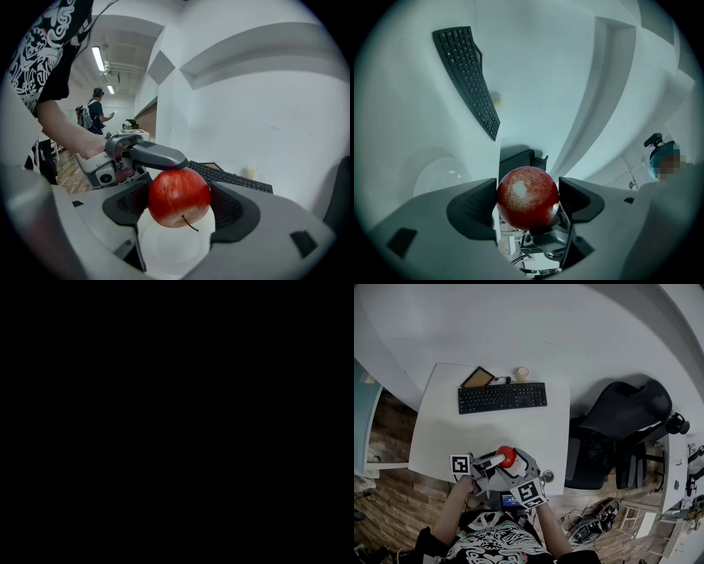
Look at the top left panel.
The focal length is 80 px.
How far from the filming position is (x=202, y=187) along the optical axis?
0.247 feet

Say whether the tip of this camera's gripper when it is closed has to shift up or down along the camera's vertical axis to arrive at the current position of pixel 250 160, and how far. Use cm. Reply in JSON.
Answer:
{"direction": "down", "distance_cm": 4.2}

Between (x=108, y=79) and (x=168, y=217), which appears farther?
(x=108, y=79)

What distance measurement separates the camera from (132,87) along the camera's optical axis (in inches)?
154.06

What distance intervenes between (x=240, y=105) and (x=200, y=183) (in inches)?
19.70

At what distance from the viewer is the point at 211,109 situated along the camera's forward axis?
0.539 meters

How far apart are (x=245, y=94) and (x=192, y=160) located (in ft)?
1.590

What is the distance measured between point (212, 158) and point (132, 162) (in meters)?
0.543

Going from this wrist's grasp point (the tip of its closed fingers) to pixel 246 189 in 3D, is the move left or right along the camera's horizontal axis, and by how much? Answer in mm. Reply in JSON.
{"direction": "right", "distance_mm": 64}

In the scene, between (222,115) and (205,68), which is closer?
(222,115)

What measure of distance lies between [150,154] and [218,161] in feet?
1.720

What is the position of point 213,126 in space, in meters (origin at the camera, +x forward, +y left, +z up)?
(0.530, -0.256, 0.101)

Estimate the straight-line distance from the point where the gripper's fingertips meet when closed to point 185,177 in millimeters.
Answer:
37

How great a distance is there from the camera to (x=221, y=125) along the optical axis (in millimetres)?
485

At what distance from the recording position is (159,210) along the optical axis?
2.45 inches

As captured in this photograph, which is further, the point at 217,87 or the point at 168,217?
the point at 217,87

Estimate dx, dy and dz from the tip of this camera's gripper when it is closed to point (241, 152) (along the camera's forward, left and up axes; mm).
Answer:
(274, -359, -9)

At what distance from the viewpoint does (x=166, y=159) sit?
0.095 m

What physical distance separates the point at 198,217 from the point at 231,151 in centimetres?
47.1

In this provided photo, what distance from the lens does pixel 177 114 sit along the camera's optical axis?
65.7cm

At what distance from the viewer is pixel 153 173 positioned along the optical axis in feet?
1.288

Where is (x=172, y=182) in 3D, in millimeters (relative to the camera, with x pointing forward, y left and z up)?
(73, 3, -38)

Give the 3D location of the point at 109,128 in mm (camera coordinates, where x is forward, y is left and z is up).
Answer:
(4415, 4243, 840)

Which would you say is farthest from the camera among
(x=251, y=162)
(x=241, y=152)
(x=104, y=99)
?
(x=104, y=99)

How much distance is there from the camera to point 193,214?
0.065m

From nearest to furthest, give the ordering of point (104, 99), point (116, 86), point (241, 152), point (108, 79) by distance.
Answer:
point (241, 152), point (108, 79), point (116, 86), point (104, 99)

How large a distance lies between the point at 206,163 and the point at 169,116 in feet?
1.522
